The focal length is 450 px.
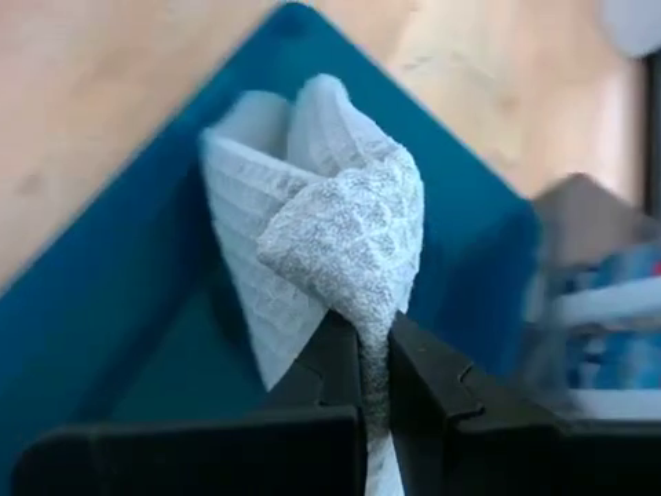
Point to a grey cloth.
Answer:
(329,226)

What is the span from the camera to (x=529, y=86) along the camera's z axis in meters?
0.430

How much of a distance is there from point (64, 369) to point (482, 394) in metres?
0.184

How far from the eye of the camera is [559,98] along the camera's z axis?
1.482ft

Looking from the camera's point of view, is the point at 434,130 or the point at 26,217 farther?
the point at 434,130

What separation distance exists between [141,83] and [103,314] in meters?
0.127

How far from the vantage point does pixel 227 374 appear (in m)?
0.217

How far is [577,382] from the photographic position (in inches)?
10.25

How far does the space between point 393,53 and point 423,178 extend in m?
0.145

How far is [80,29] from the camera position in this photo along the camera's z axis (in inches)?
9.27

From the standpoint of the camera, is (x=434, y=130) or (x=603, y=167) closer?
(x=434, y=130)

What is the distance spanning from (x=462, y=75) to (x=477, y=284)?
8.24 inches

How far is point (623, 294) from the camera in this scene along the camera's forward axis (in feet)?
0.835

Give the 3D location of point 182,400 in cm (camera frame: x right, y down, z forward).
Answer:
(-6.8, 7.0, 20.3)

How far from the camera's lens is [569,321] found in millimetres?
281

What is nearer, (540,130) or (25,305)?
(25,305)

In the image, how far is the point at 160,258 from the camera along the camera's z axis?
0.712 ft

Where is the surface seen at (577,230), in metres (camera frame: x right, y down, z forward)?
(0.163, -0.011, 0.292)
